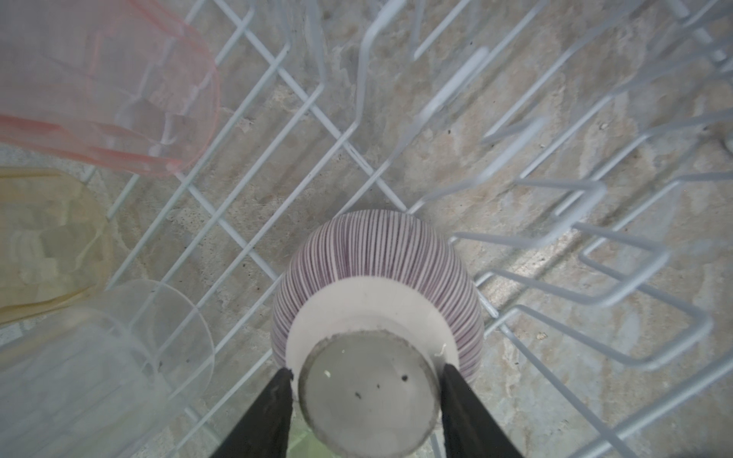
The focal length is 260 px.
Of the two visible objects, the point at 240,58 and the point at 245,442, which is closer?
the point at 245,442

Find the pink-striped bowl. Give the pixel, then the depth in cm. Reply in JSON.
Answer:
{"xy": [377, 254], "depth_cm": 10.8}

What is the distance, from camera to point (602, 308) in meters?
0.158

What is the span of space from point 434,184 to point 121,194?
208 mm

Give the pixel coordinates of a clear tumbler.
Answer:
(118, 357)

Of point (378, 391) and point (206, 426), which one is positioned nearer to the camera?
point (378, 391)

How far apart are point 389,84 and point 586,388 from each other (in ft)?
0.720

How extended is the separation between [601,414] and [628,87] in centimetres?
18.7

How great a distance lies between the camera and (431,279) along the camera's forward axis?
10.7cm

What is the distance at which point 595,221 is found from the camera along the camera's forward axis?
0.499 ft

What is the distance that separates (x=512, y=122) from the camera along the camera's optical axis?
14.9 cm

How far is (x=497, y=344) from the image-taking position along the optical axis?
168mm

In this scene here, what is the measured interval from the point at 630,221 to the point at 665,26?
0.096 meters

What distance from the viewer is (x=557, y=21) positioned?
140 mm

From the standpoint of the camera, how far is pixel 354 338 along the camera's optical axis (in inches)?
3.45

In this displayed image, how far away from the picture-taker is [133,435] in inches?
4.78

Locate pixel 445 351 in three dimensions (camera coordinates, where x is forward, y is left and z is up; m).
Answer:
(0.098, -0.032, -0.042)

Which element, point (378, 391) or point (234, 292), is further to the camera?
point (234, 292)

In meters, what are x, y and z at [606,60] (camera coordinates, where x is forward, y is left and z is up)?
(0.141, -0.134, 0.089)
